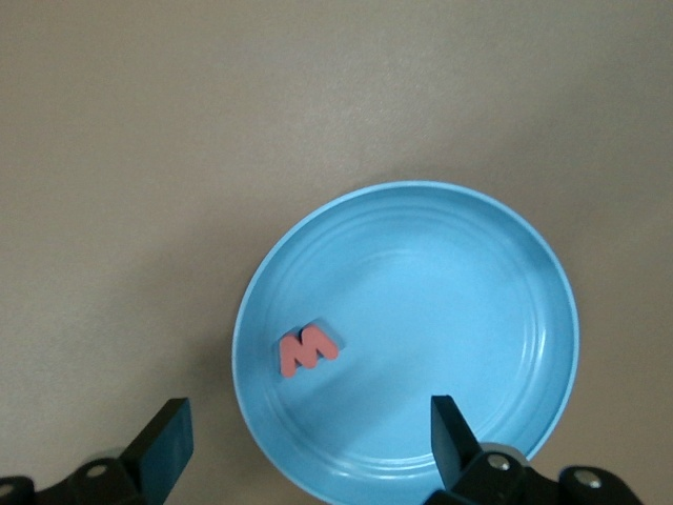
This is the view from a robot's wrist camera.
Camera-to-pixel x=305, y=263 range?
About 0.234 metres.
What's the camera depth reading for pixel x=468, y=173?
About 0.243 metres.
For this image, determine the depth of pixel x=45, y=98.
About 0.221 metres.
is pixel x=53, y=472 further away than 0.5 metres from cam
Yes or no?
No.
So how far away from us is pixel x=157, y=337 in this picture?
About 0.242 metres.
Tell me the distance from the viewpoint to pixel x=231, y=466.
About 0.256 metres.
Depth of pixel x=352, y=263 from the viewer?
About 0.240 metres.
